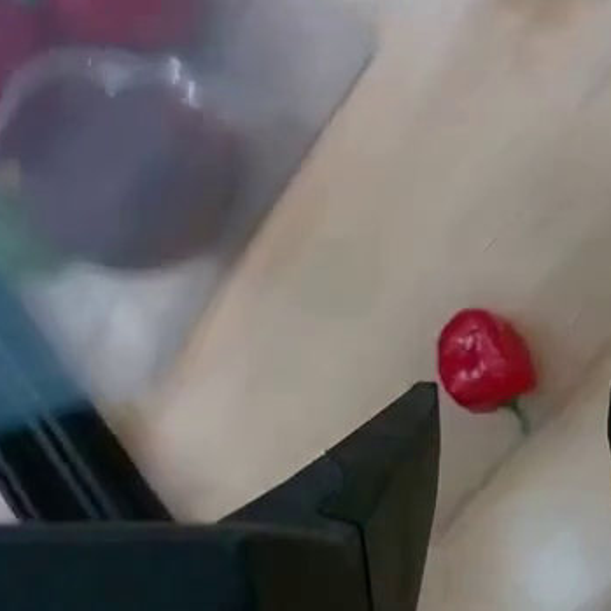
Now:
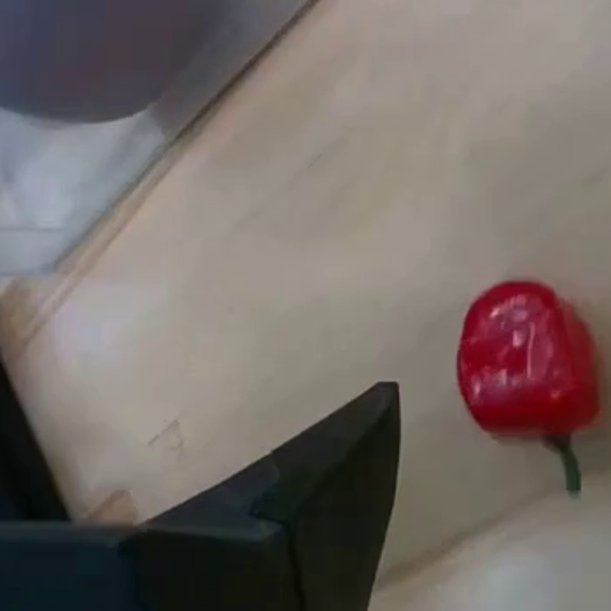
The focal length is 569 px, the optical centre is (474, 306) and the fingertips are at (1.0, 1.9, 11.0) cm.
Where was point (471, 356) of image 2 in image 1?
[446, 363]
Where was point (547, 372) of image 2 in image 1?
[496, 364]
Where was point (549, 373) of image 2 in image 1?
[497, 364]
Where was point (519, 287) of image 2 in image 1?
[469, 314]
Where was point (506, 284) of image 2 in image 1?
[461, 313]
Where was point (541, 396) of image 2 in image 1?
[495, 379]
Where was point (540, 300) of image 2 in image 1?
[480, 319]
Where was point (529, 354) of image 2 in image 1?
[482, 355]
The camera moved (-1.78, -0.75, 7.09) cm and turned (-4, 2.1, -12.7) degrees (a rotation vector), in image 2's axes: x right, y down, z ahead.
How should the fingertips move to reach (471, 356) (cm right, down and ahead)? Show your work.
Same point in image 1: (446, 363)
Lens distortion: small
Without the rotation = (446, 363) rotated by (4, -2.1, 12.7) degrees = (418, 314)
Shift in x = 418 - 471 = -53 px
Pixels from centre = 418 - 474 = -56 px
Depth = (focal length * move right - pixels from centre * move ahead) / shift = (569 * (-1.78) - (-56) * 7.09) / (-53) = (-1012.82 - (-397.04)) / (-53) = -615.78 / (-53) = 11.6 cm
Right of the camera = (x - centre x) * depth / focal length = (471 - 474) * 11.6 / 569 = -0.1 cm
Down from the camera = (y - centre y) * depth / focal length = (356 - 306) * 11.6 / 569 = 1.0 cm
Offset = (right, down, depth) - fingertips = (-0.1, 1.0, 11.6) - (1.0, 1.9, 11.0) = (-1.1, -0.9, 0.6) cm
Would the fingertips close on that exact spot? maybe
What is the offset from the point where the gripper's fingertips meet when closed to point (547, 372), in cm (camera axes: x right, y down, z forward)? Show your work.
Same point in image 1: (496, 364)
Lens distortion: small
Without the rotation = (496, 364) rotated by (4, -2.1, 12.7) degrees = (466, 325)
Shift in x = 466 - 547 = -81 px
Pixels from centre = 466 - 474 = -8 px
Depth = (focal length * move right - pixels from centre * move ahead) / shift = (569 * (-1.78) - (-8) * 7.09) / (-81) = (-1012.82 - (-56.72)) / (-81) = -956.1 / (-81) = 11.8 cm
Right of the camera = (x - centre x) * depth / focal length = (547 - 474) * 11.8 / 569 = 1.5 cm
Down from the camera = (y - centre y) * depth / focal length = (372 - 306) * 11.8 / 569 = 1.4 cm
Offset = (right, down, depth) - fingertips = (1.5, 1.4, 11.8) - (1.0, 1.9, 11.0) = (0.5, -0.5, 0.8) cm
Would the fingertips close on that exact spot? maybe
